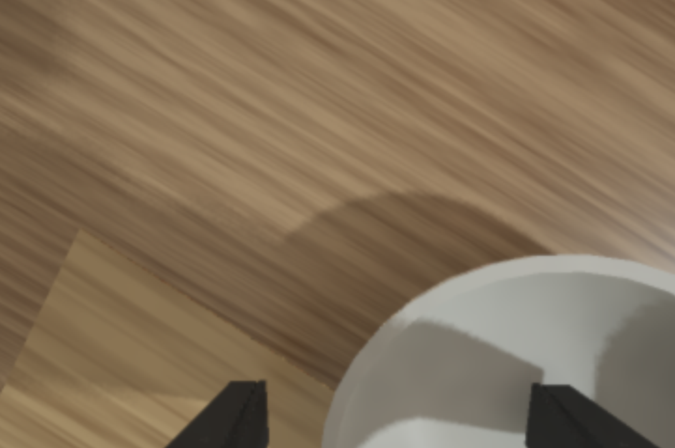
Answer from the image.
jaw tip to the bowl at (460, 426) distance (cm): 1.9
planar end effector move to the point at (281, 370) (cm; count right and down as positive): -3.0, -0.4
sideways and up-down TCP shift to the point at (361, 127) (cm; count right and down as positive): -0.9, -6.7
fingertips to the point at (281, 370) along approach axis (cm): 1.3
remaining stroke from the gripper tips to the point at (361, 127) (cm): 1.5
